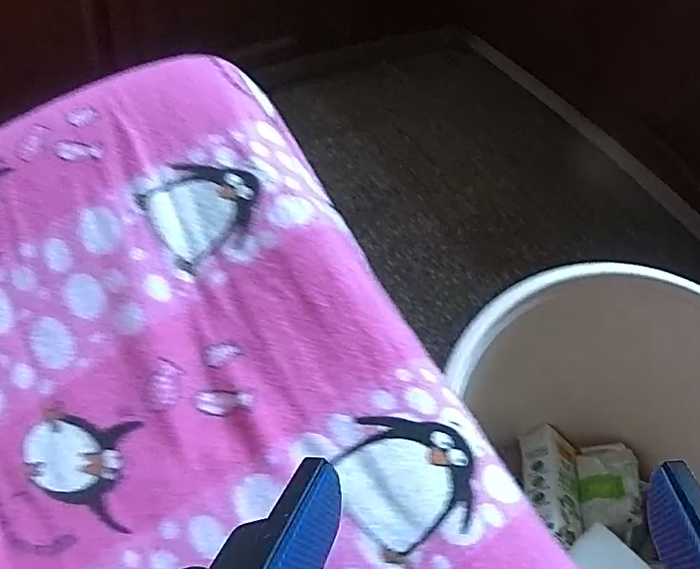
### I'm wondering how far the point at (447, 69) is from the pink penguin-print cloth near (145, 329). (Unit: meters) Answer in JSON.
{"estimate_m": 1.319}

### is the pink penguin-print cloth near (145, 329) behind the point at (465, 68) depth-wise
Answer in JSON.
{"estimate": false}

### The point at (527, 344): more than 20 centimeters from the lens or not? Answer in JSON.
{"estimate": true}

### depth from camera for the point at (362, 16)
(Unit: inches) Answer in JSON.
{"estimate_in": 49.7}

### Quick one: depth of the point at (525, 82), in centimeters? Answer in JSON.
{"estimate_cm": 129.0}

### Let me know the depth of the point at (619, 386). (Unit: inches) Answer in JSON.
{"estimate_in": 17.2}

